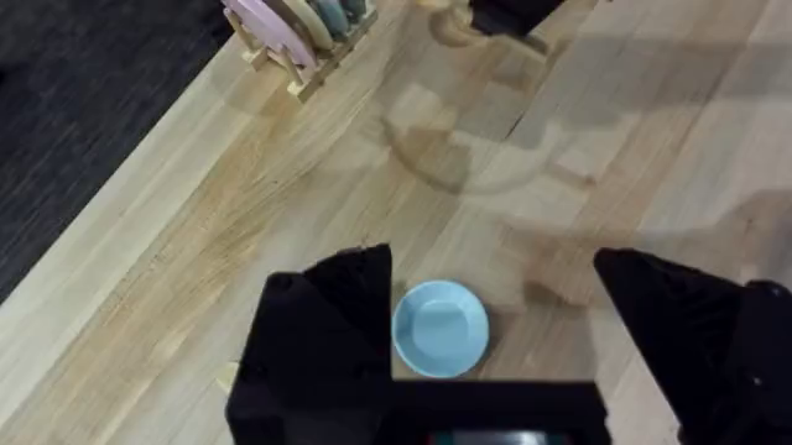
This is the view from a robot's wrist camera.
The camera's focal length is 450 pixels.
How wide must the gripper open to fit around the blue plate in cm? 7.7
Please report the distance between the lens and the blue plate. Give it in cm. 37.7
